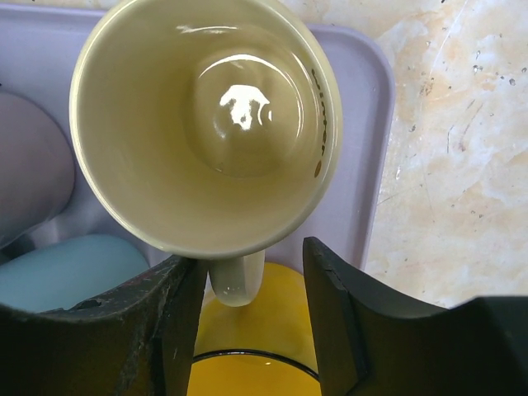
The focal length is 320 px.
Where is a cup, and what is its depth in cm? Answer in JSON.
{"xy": [206, 119], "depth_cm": 15.1}
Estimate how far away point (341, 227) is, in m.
0.197
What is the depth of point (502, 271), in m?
0.200
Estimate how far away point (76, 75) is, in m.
0.091
